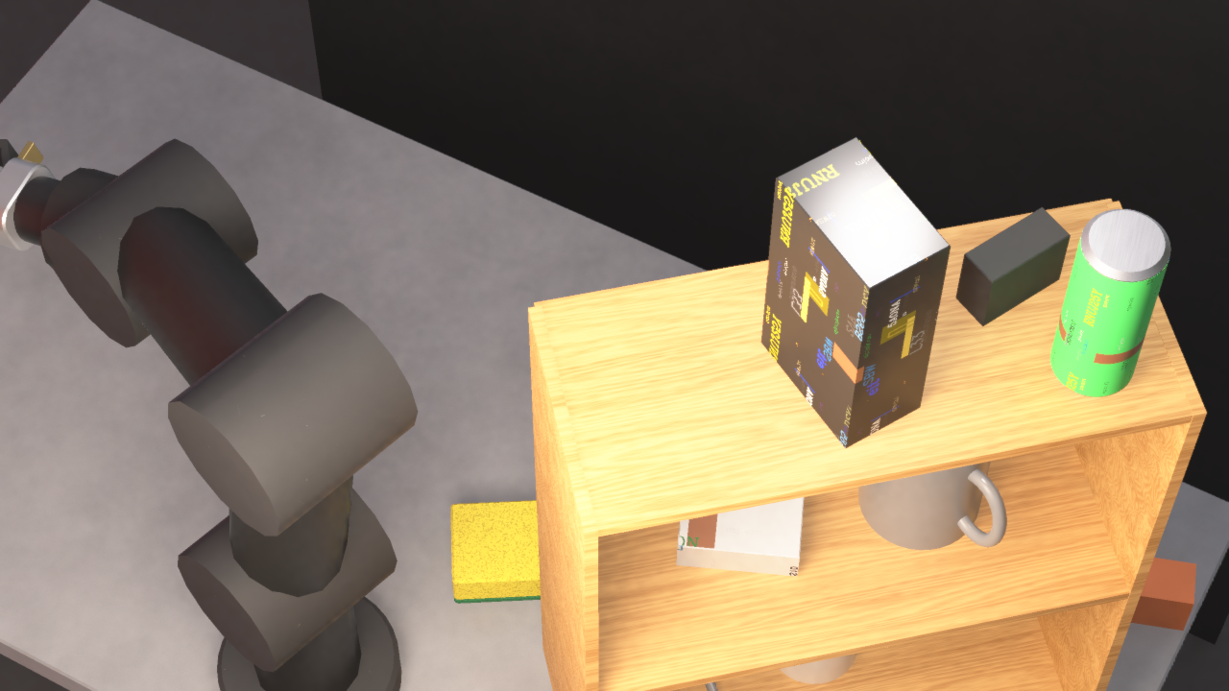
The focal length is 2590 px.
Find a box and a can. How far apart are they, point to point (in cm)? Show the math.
Box: pixel (852, 291), depth ≈ 147.9 cm
Can: pixel (1109, 301), depth ≈ 153.2 cm
Difference across the image ≈ 15.7 cm
Depth difference = 153.2 − 147.9 = 5.3 cm
Straight-line distance = √(difference across the image² + depth difference²) = √(15.7² + 5.3²) = 16.6 cm
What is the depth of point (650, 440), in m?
1.604
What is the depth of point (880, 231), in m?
1.479
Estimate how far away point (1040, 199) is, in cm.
250.2
